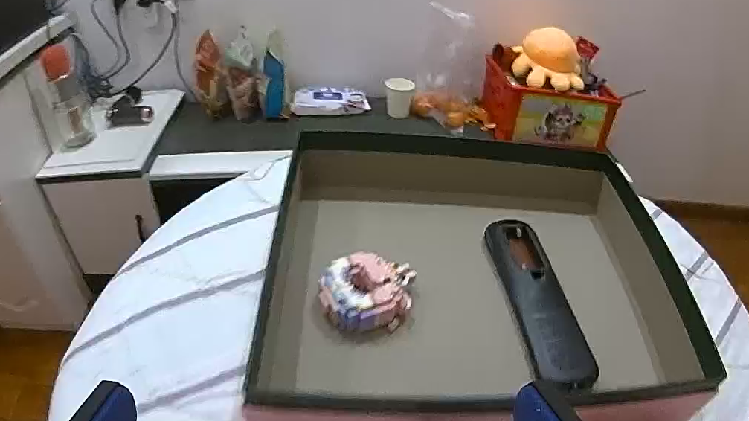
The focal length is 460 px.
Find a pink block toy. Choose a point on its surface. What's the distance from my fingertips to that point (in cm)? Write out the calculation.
Where the fingertips would meet: at (320, 371), depth ≈ 13.1 cm
Pink block toy: at (364, 293), depth ≈ 29.1 cm
Ahead = object depth - fingertip depth = 29.1 - 13.1 = 16.0 cm
Right of the fingertips ≈ 2.8 cm
Down from the fingertips ≈ -0.8 cm
Total distance = √(ahead² + right² + down²) = √(16.0² + 2.8² + (-0.8)²) = 16.3 cm
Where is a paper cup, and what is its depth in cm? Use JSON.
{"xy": [398, 96], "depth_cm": 109.4}
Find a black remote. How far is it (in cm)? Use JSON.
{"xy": [538, 300], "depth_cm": 28.6}
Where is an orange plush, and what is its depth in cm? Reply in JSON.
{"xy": [549, 56], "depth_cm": 92.4}
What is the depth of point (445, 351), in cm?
27.7
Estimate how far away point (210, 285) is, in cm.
32.2
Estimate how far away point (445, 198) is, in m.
0.38
